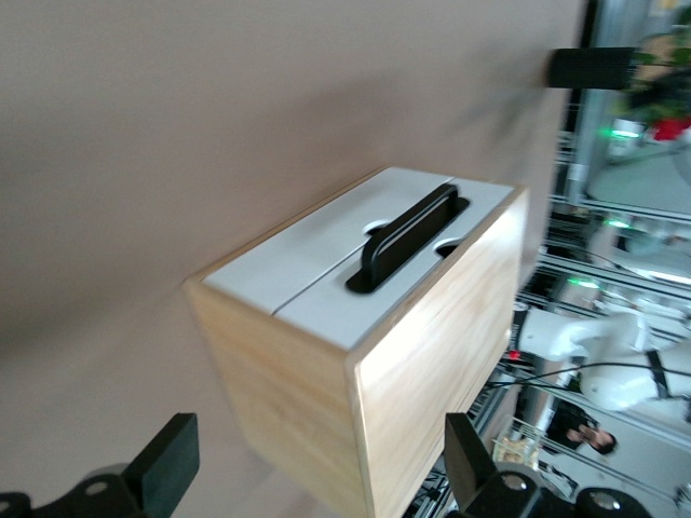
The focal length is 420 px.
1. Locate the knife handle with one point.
I can't see the knife handle here.
2. I'm trying to figure out if the surface at 366,499 or the surface at 143,89 is closer to the camera. Which? Answer in a sentence.
The surface at 143,89 is closest.
3. Locate the black bar handle with one point.
409,233
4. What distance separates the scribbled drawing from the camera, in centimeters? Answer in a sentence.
I don't see any scribbled drawing in this image.
